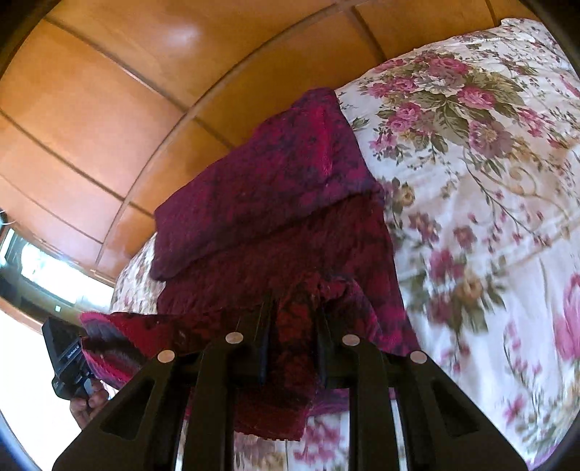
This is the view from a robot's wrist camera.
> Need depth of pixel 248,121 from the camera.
43.0 centimeters.
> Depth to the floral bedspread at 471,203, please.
13.0 centimeters.
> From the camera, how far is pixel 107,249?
76.3 centimeters.
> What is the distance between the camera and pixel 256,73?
34.2 centimeters.
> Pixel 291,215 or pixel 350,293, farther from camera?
Pixel 291,215.
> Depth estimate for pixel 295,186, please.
20.4 centimeters.
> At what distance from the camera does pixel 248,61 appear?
31.9 centimeters.
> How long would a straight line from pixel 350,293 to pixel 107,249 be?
108.2 centimeters.
